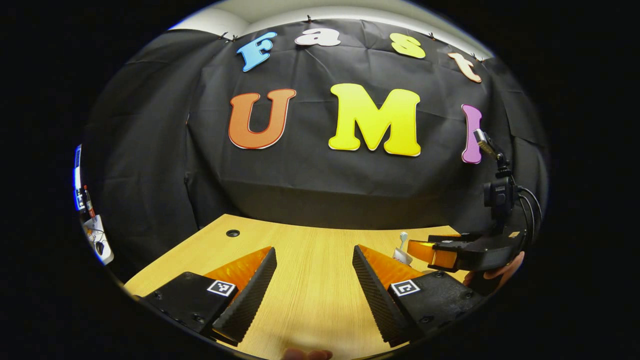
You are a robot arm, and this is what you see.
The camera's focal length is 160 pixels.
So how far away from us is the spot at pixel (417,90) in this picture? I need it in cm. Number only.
43.8
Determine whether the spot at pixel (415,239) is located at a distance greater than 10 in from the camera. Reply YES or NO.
YES
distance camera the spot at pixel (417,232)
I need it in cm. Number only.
51.3
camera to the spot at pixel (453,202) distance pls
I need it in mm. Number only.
506
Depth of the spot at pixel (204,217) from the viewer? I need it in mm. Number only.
582
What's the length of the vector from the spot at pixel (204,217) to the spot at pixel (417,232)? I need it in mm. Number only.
912
